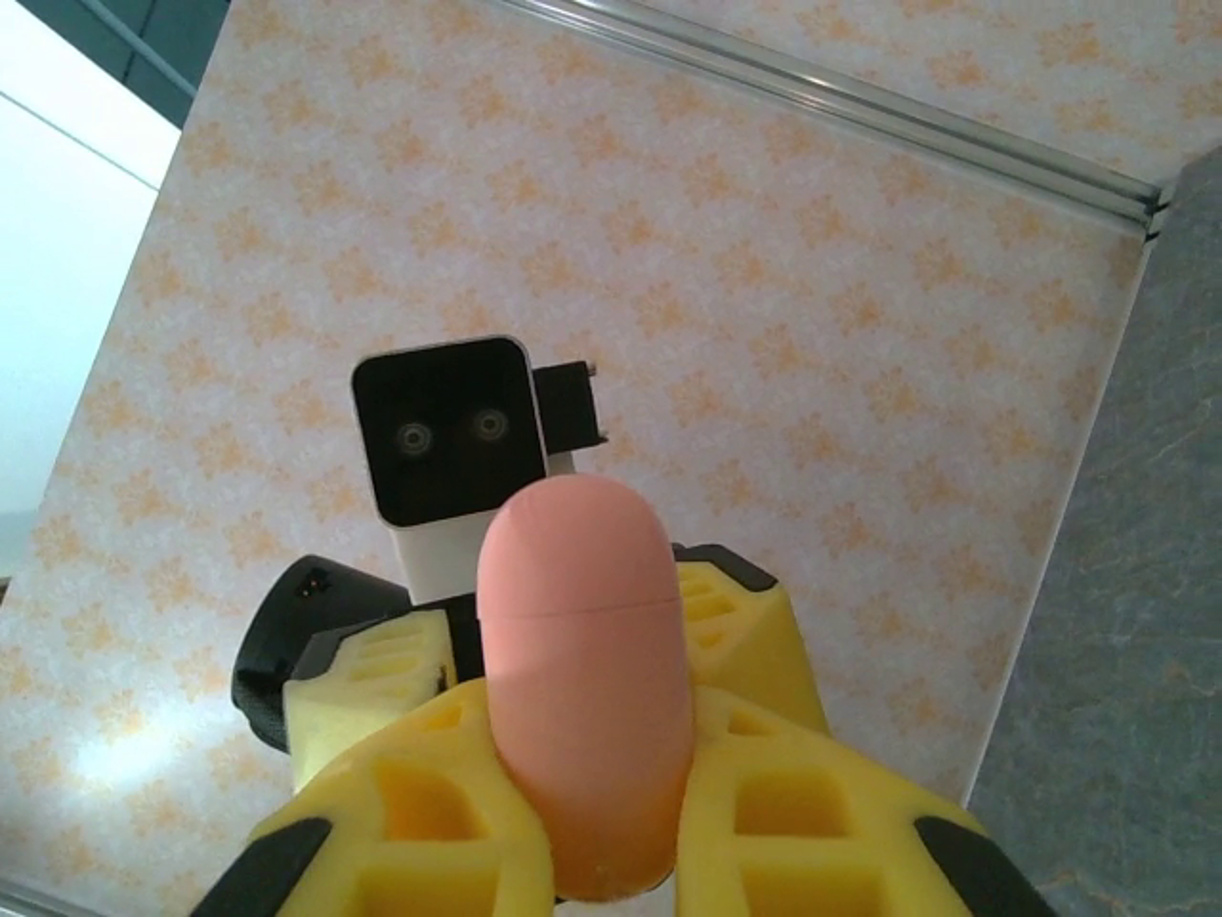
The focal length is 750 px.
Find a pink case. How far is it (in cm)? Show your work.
Position in the image: (579, 669)
Opposite edges: (489, 698), (688, 676)
Size in pixels = sqrt((688 - 489)^2 + (698 - 676)^2) = 200 px
True size: about 2.0 cm
Depth = focal length * true size / size in pixels = 750 * 2.0 / 200 = 7.5 cm
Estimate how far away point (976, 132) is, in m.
0.731
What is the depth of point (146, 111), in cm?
214.9
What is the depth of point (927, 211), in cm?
75.6
